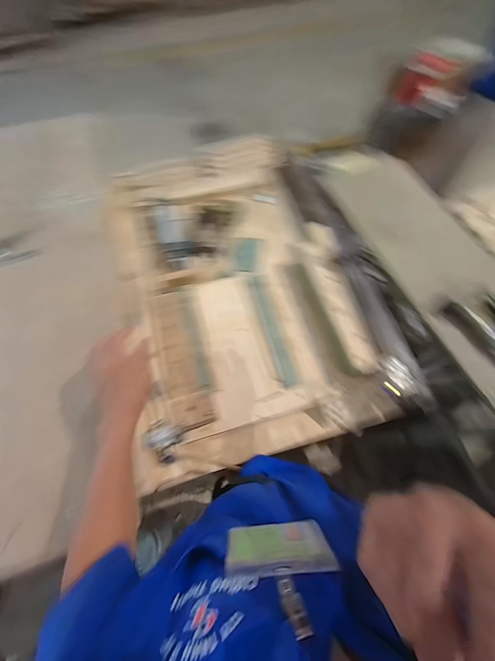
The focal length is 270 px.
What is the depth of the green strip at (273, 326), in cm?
75.7
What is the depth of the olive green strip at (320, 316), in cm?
74.5
